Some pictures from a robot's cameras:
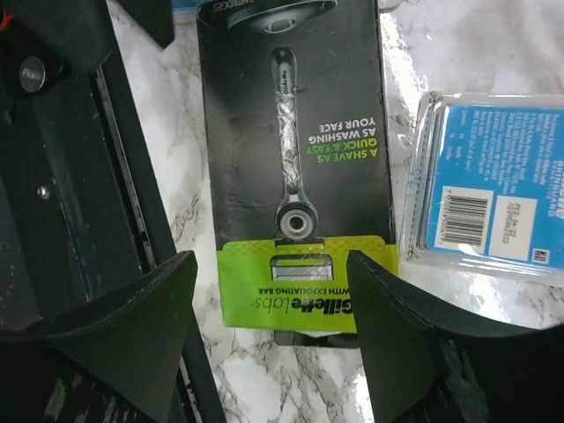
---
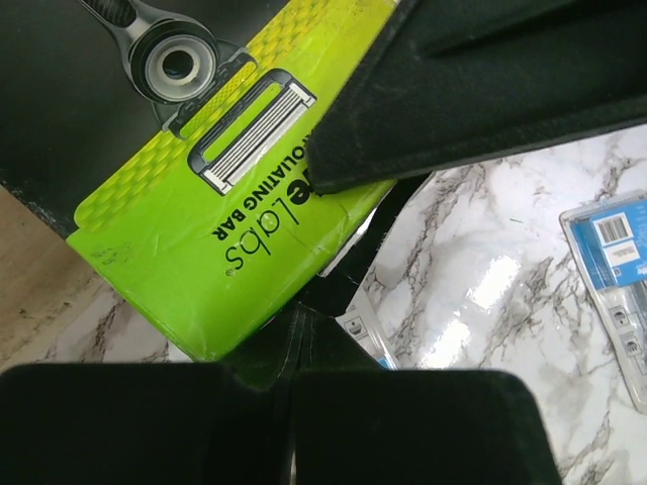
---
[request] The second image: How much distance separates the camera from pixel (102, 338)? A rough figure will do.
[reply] 333 millimetres
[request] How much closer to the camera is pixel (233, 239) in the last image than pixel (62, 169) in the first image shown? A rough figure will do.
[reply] 202 millimetres
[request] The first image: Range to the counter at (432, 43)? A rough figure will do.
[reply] 204 millimetres
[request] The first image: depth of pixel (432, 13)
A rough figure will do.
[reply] 203 millimetres
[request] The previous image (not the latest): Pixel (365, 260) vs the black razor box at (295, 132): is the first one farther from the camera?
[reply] no
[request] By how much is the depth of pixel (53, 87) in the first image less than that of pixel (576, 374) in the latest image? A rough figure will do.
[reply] 65 millimetres
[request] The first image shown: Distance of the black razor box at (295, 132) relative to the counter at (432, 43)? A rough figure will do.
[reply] 105 millimetres
